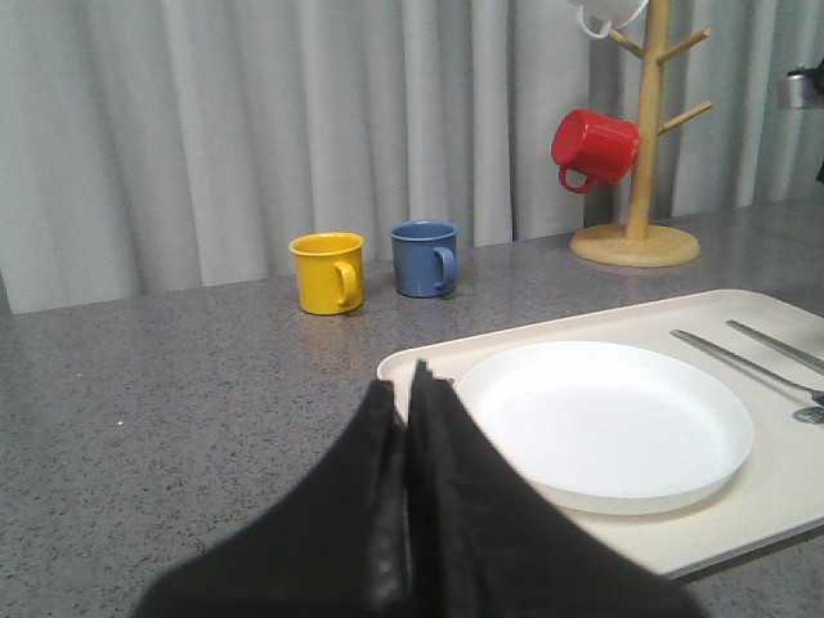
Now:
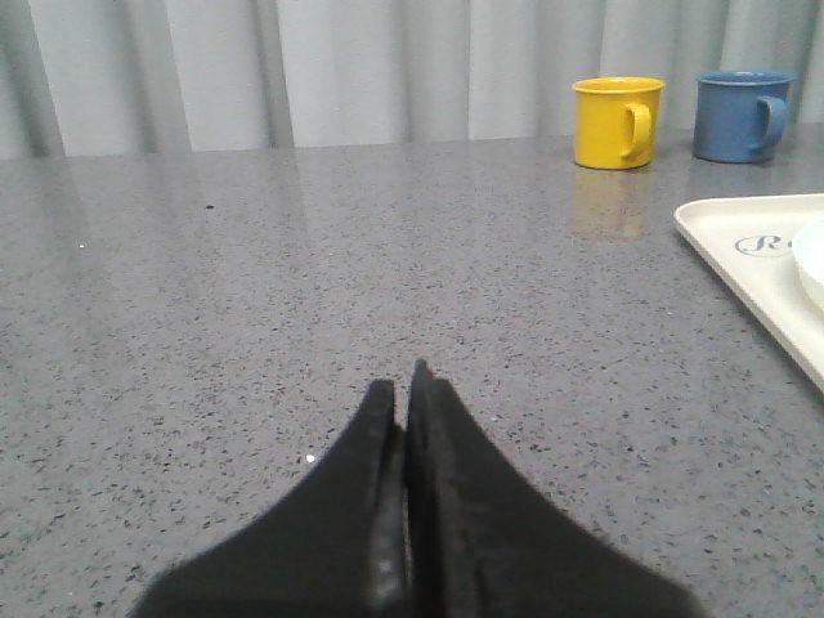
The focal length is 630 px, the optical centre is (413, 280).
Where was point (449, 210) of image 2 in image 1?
[187, 384]
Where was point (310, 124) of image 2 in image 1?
[29, 289]
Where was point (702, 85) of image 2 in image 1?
[393, 239]
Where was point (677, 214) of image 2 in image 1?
[379, 370]
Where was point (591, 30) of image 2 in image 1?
[302, 185]
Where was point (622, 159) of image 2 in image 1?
[339, 305]
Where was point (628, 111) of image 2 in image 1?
[337, 269]
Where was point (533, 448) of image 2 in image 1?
out of view
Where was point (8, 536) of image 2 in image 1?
out of view
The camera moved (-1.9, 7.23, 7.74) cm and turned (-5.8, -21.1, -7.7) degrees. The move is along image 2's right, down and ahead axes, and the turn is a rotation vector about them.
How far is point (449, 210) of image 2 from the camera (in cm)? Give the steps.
Same point in image 1: (187, 384)
Lens distortion: small
With the camera's turn undone = (187, 384) rotated by (5.8, 21.1, 7.7) degrees = (422, 301)
Shift in y = 301 - 210 = 91 px
Pixels from centre = 301 - 280 = 21 px
Depth = (focal length * move down - pixels from centre * move ahead) / shift = (630 * 7.23 - 21 * 7.74) / 91 = (4554.9 - 162.54) / 91 = 4392.36 / 91 = 48.3 cm
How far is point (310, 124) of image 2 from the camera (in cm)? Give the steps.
Same point in image 1: (29, 289)
Lens distortion: small
With the camera's turn undone = (29, 289) rotated by (5.8, 21.1, 7.7) degrees = (303, 197)
Shift in y = 197 - 124 = 73 px
Pixels from centre = 197 - 280 = -83 px
Depth = (focal length * move down - pixels from centre * move ahead) / shift = (630 * 7.23 - (-83) * 7.74) / 73 = (4554.9 - (-642.42)) / 73 = 5197.32 / 73 = 71.2 cm
